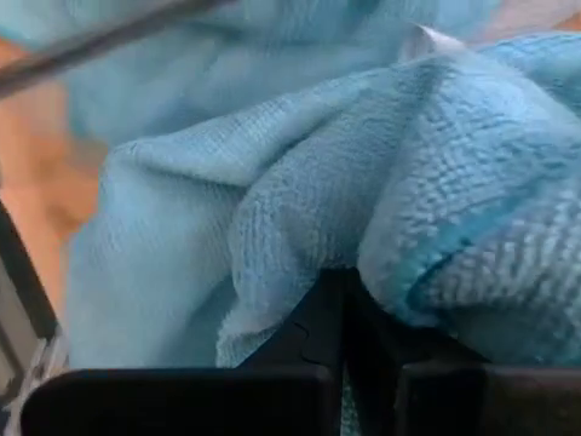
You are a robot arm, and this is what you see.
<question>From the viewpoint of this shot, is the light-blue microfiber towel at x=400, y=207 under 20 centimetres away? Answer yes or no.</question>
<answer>yes</answer>
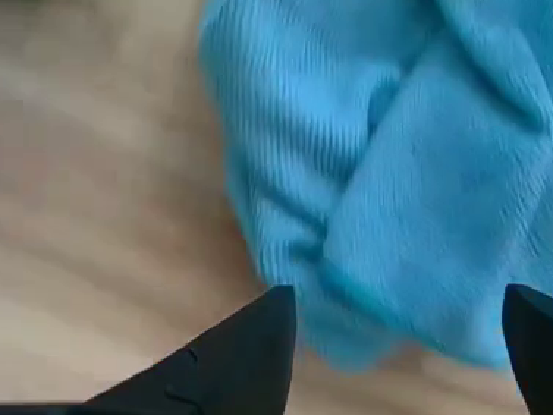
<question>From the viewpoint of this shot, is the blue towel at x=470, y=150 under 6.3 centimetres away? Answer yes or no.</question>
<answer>no</answer>
